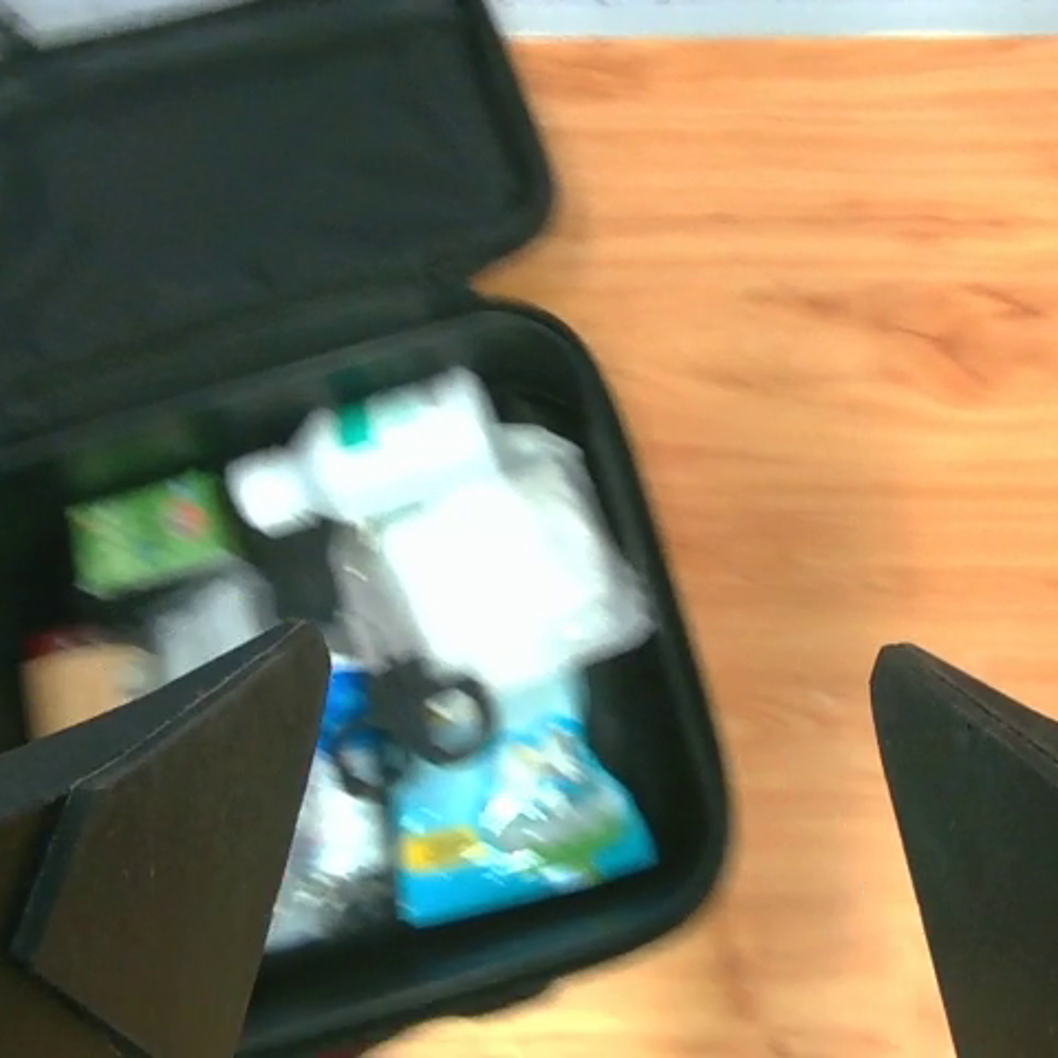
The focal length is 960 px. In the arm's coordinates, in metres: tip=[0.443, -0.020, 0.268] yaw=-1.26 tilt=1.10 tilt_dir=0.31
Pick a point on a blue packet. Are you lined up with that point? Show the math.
Blue packet: pixel (521, 821)
Spot straight below the gripper: (599, 715)
Error right in the image ~ -0.029 m
Error up in the image ~ -0.040 m
Image right, in the arm's axes = (cos(yaw), sin(yaw)) = (cos(-1.26), sin(-1.26)) = (0.306, -0.952)
Image up, in the arm's axes = (-sin(yaw), cos(yaw)) = (0.952, 0.306)
Move = error right * image right + error up * image up = -0.029 * (0.306, -0.952) + (-0.040) * (0.952, 0.306) = (-0.047, 0.015) m
New position = tip + move = (0.443, -0.020) + (-0.047, 0.015) = (0.396, -0.005) m
Distance to move = sqrt((-0.047)**2 + 0.015**2) = 0.049 m
Lined up (within 0.02 m)? 0.049 >= 0.02, so no
